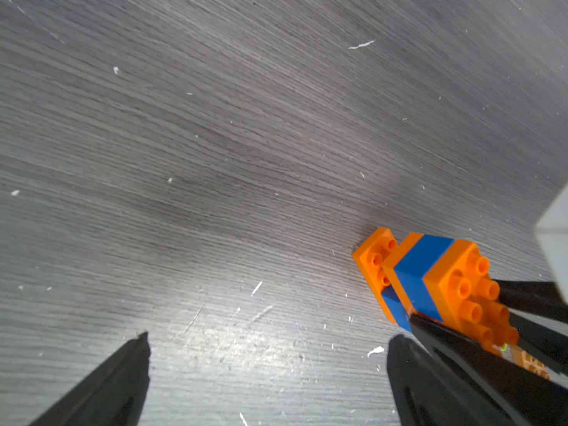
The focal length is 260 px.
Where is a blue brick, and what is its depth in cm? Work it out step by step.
Pixel: (413, 267)
Endpoints: (416, 309), (427, 235)
Size in the image = √((427 − 416)² + (309 − 235)²) = 75 px
Physical size ≈ 4.1 cm
Depth = focal length × physical size ÷ size in the image = 260 × 4.1 ÷ 75 = 14.2 cm
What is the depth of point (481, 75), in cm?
23.0
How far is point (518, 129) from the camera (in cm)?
25.1
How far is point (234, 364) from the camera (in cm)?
16.0
